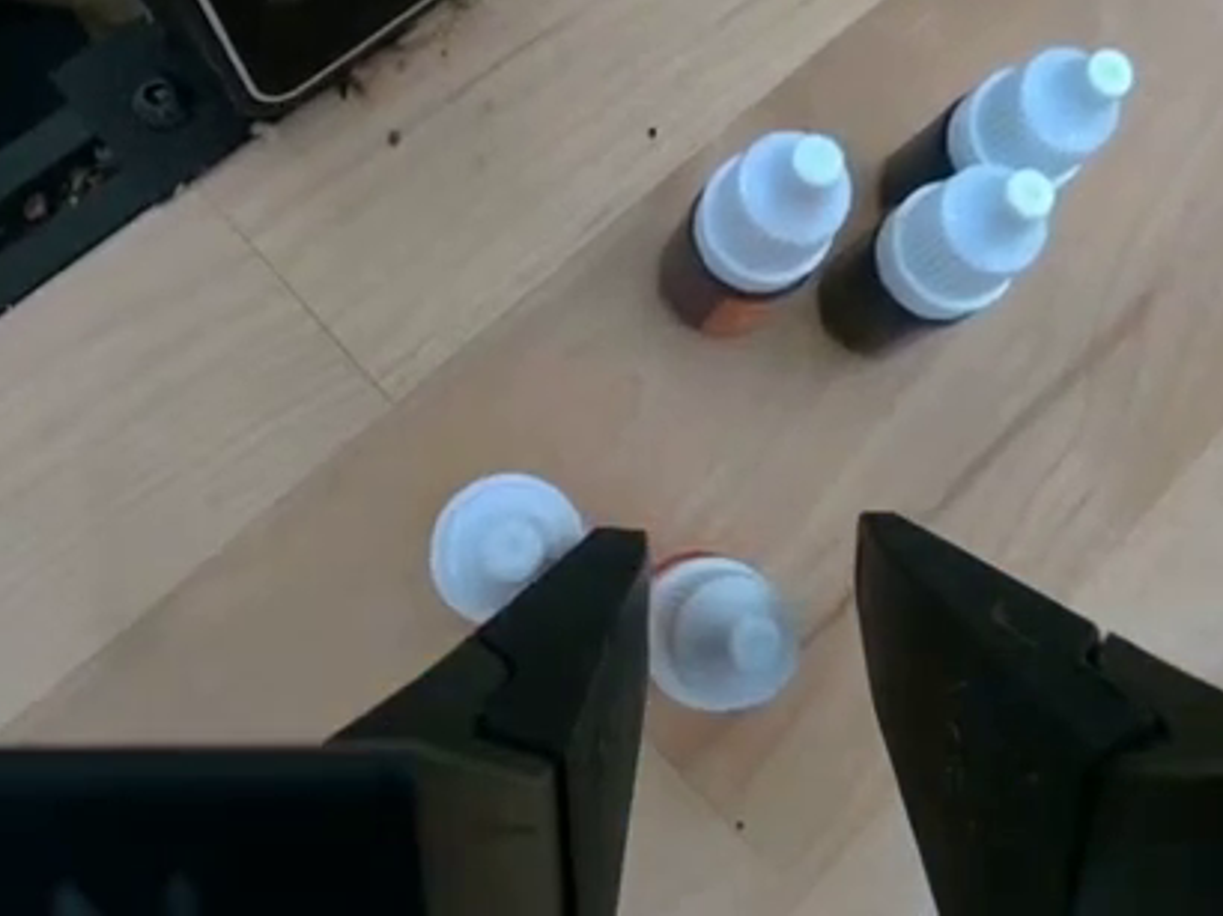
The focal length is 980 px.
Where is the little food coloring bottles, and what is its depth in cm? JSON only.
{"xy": [753, 222], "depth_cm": 11.5}
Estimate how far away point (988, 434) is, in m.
0.16
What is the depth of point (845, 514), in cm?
15.1
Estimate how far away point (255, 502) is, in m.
0.14
